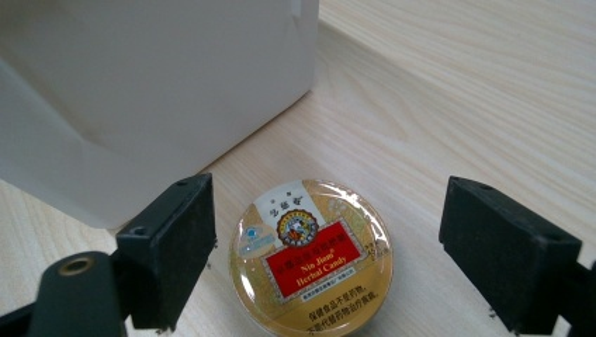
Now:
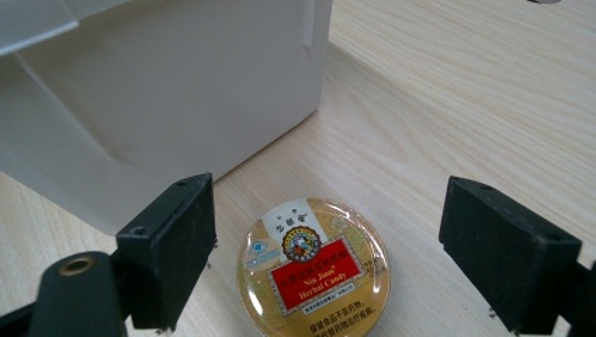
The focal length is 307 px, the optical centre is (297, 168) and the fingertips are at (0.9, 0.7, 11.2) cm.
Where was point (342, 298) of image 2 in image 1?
[342, 283]
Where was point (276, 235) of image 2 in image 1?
[270, 219]
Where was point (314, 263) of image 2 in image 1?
[311, 247]
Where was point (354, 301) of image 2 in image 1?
[356, 285]
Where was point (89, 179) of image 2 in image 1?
[63, 165]
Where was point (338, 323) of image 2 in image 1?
[338, 310]
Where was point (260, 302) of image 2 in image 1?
[255, 291]
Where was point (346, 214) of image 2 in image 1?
[344, 194]
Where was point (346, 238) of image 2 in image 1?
[345, 220]
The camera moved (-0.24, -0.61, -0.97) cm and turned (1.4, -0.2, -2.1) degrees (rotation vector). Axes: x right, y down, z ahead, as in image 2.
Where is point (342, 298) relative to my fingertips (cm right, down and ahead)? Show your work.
Same point in image 1: (342, 283)
Lens distortion: small
Without the rotation = (342, 283) rotated by (-1.4, 0.2, 2.1) degrees = (339, 293)
Parallax in y = 293 - 298 = -5 px, too small to triangulate
Depth ≈ 13.1 cm
Right of the camera = (x - centre x) × depth / focal length = (342 - 297) × 13.1 / 307 = 1.9 cm
Down from the camera = (y - centre y) × depth / focal length = (298 - 168) × 13.1 / 307 = 5.5 cm
Offset = (right, down, depth) - fingertips = (1.9, 5.5, 13.1) - (0.9, 0.7, 11.2) = (1.0, 4.8, 1.9) cm
Between the fingers? no
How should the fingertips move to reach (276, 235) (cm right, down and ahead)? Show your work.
Same point in image 1: (270, 219)
Lens distortion: small
Without the rotation = (270, 219) rotated by (-1.4, 0.2, 2.1) degrees = (269, 226)
Parallax in y = 226 - 235 = -9 px, too small to triangulate
Depth ≈ 14.7 cm
Right of the camera = (x - centre x) × depth / focal length = (276 - 297) × 14.7 / 307 = -1.0 cm
Down from the camera = (y - centre y) × depth / focal length = (235 - 168) × 14.7 / 307 = 3.2 cm
Offset = (right, down, depth) - fingertips = (-1.0, 3.2, 14.7) - (0.9, 0.7, 11.2) = (-1.9, 2.5, 3.5) cm
Between the fingers? no
